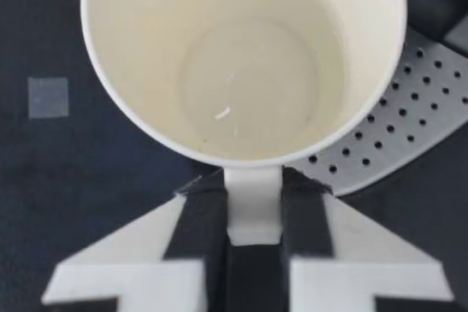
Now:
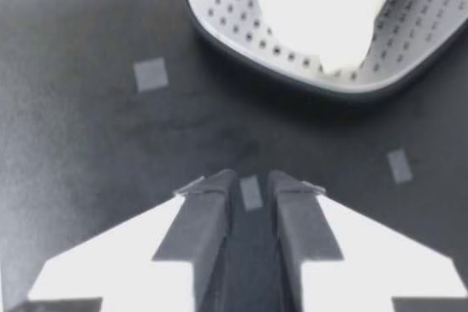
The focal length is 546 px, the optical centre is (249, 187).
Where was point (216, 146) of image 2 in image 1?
[116, 214]
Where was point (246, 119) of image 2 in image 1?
[161, 184]
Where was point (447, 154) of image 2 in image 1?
hidden
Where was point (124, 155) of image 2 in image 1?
out of view
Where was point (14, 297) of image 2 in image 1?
out of view
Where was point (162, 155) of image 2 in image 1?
[44, 213]
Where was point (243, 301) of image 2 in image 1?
out of view
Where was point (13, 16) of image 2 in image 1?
out of view
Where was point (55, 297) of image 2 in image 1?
on the gripper
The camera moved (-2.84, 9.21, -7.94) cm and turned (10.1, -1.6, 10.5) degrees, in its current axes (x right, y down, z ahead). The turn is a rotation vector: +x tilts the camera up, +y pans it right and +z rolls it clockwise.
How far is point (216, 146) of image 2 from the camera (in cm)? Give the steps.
Same point in image 1: (116, 214)
Lens distortion: small
With the camera's turn undone = (116, 214) rotated by (-10.1, 1.6, -10.5) degrees = (145, 335)
Disparity in y = 335 − 146 = 189 px
Pixels from centre = 335 − 187 = 148 px
Depth = (focal length × move down − pixels from centre × move ahead) ÷ disparity = (546 × 9.21 − 148 × (-7.94)) ÷ 189 = (5028.66 − (-1175.12)) ÷ 189 = 6203.78 ÷ 189 = 32.8 cm
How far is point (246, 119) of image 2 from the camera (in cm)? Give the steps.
Same point in image 1: (161, 184)
Lens distortion: small
With the camera's turn undone = (161, 184) rotated by (-10.1, 1.6, -10.5) degrees = (185, 295)
Disparity in y = 295 − 119 = 176 px
Pixels from centre = 295 − 187 = 108 px
Depth = (focal length × move down − pixels from centre × move ahead) ÷ disparity = (546 × 9.21 − 108 × (-7.94)) ÷ 176 = (5028.66 − (-857.52)) ÷ 176 = 5886.18 ÷ 176 = 33.4 cm
